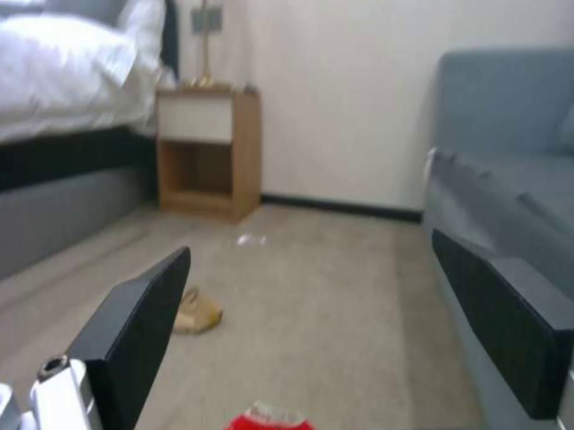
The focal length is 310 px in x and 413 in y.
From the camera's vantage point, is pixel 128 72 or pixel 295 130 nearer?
pixel 128 72

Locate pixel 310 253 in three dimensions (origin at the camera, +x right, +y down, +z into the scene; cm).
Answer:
(8.7, 10.5, 111.4)

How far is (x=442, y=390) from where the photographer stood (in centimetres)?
58.0

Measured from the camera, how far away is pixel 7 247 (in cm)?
88.2

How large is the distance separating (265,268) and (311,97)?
0.769 meters

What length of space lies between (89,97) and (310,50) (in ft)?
3.076

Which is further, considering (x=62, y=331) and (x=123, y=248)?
(x=123, y=248)

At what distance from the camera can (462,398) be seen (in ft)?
1.850

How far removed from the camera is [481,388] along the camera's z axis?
0.521 meters

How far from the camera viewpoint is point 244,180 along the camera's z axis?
1418 mm

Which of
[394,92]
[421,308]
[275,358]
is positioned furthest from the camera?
[394,92]

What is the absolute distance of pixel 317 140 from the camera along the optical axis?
1.518 metres

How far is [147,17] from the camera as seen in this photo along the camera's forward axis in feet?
4.800

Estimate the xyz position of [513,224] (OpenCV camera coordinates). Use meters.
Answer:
(0.317, 0.010, 0.422)

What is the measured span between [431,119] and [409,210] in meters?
0.328

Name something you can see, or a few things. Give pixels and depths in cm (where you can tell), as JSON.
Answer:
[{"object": "brown bag", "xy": [199, 312], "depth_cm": 71.2}, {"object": "red packet", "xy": [270, 424]}]

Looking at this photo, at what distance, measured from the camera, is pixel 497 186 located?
499 mm

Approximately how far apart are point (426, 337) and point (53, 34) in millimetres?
1302
